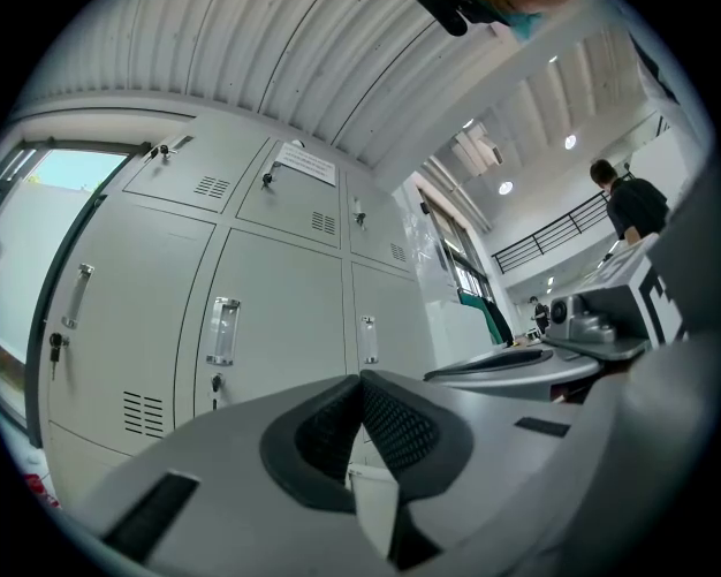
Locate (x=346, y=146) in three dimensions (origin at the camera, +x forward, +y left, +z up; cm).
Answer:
(138.6, 13.7, 135.9)

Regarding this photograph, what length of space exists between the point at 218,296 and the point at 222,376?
12.5 cm

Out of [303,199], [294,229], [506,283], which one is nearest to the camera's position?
[294,229]

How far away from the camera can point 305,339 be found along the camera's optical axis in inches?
11.85

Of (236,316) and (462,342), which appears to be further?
(462,342)

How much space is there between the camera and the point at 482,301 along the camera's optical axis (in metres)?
1.83

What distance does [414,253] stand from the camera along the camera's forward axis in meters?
0.68

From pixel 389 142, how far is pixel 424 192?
3298mm

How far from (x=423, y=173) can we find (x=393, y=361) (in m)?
4.73

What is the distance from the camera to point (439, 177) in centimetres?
394.2

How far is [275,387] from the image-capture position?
0.786ft

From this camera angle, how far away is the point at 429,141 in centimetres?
115.2

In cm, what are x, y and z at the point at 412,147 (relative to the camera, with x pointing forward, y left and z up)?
(122.7, -45.7, 121.9)

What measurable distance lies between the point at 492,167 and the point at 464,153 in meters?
1.03

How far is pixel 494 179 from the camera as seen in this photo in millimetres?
3836

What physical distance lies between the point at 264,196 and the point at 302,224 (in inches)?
4.61

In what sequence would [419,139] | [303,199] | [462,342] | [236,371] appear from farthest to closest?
[419,139]
[462,342]
[303,199]
[236,371]

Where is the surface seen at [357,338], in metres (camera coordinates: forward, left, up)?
(0.368, 0.006, -0.107)

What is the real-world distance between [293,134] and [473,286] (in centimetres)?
438.8

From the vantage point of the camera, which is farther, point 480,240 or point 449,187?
point 480,240

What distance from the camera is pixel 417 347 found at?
0.47 m

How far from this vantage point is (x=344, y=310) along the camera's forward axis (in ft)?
1.23

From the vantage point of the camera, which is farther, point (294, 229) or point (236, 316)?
point (294, 229)
